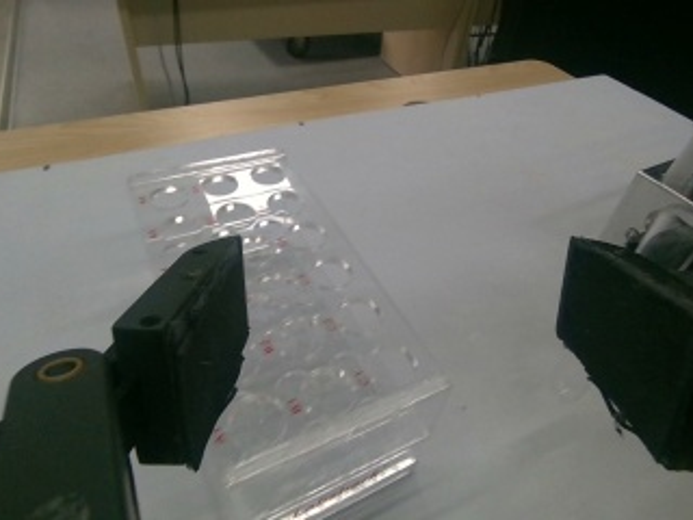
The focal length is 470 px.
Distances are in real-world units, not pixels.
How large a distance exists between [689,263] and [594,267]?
92mm

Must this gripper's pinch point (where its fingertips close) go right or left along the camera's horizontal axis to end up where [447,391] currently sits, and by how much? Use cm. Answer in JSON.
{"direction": "right", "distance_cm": 2.2}

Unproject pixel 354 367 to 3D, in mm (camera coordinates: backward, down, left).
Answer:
(-161, 37, -3)

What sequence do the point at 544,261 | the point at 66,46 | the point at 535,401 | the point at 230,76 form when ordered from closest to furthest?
the point at 535,401 → the point at 544,261 → the point at 230,76 → the point at 66,46

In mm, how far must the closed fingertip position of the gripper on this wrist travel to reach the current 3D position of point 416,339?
64

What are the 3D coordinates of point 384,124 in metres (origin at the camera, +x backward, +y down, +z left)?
(-0.425, -0.123, -0.035)

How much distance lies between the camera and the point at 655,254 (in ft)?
0.531

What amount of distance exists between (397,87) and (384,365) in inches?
17.39

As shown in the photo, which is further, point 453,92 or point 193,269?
point 453,92

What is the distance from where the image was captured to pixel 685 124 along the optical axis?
18.93 inches

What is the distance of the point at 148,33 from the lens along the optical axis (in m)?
1.357

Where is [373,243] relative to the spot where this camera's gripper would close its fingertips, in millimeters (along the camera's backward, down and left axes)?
(-196, -17, -6)

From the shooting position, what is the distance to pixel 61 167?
1.118 feet

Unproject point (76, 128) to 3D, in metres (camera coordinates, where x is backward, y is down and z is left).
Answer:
(-0.416, -0.116, 0.239)

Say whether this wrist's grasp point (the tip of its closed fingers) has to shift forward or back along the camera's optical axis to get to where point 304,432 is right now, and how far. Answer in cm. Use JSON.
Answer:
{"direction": "forward", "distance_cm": 2.8}

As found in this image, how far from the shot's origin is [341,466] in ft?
0.536

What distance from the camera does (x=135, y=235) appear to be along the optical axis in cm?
29.7

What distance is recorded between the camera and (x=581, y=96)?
51.0 cm

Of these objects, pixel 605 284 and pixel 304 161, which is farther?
pixel 304 161

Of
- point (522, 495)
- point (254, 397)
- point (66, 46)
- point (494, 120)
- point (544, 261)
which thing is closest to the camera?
point (254, 397)

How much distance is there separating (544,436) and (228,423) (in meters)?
0.156

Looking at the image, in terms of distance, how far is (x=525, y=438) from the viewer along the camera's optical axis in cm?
22.0

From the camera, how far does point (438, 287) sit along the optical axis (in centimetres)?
28.5

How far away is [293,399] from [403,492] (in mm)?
83

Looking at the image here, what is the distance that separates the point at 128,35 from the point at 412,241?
4.590 feet

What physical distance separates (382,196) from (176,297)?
28.3cm

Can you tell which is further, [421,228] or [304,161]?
[304,161]
